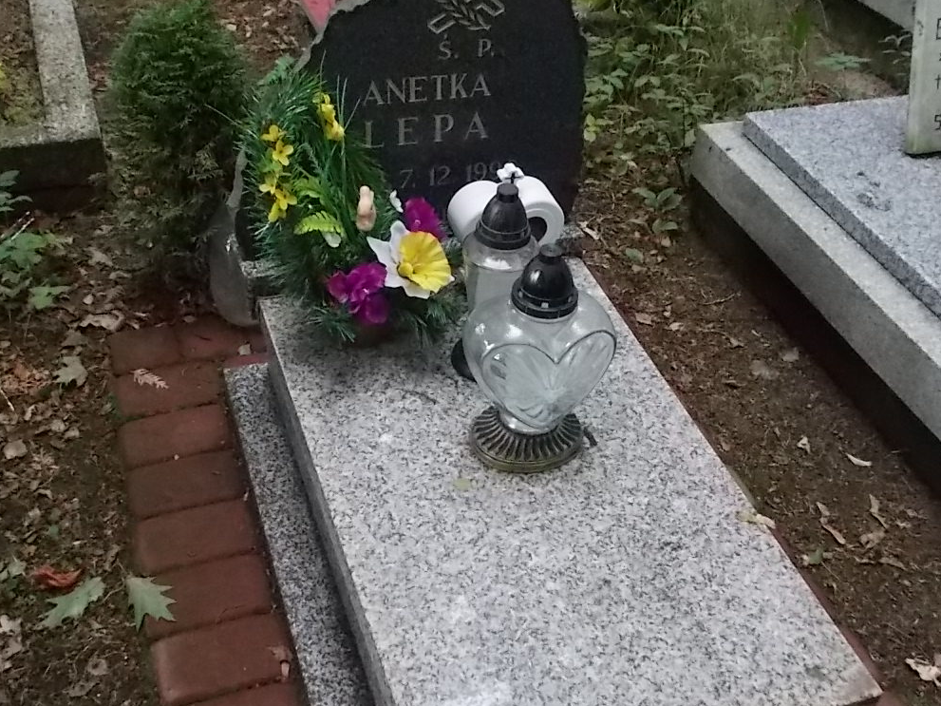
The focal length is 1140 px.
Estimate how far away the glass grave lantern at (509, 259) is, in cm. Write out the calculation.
Edge pixels: (514, 167), (466, 380)
Physical size: about 33.7 cm
Size in pixels = sqrt((514 - 466)^2 + (380 - 167)^2) = 218 px
Depth = focal length * physical size / size in pixels = 1140 * 33.7 / 218 = 176.2 cm
